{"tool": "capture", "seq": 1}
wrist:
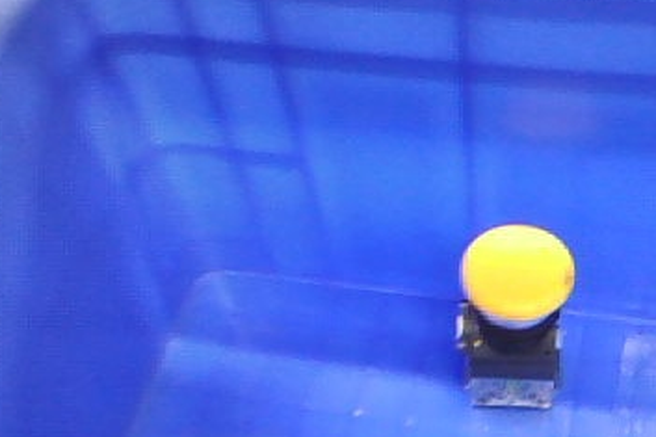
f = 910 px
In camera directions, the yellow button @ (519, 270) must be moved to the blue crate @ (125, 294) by 14.4 centimeters to the left, 0.5 centimeters down and 5.1 centimeters forward.
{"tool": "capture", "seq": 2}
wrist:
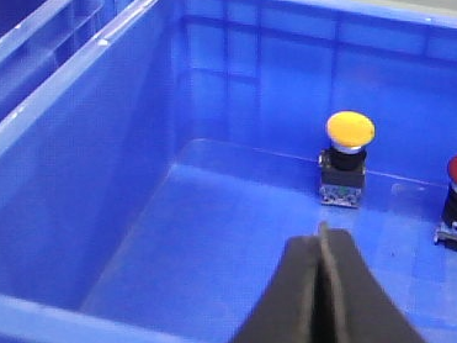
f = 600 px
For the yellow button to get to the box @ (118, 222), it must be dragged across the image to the left.
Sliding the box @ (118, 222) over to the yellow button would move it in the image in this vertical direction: up.
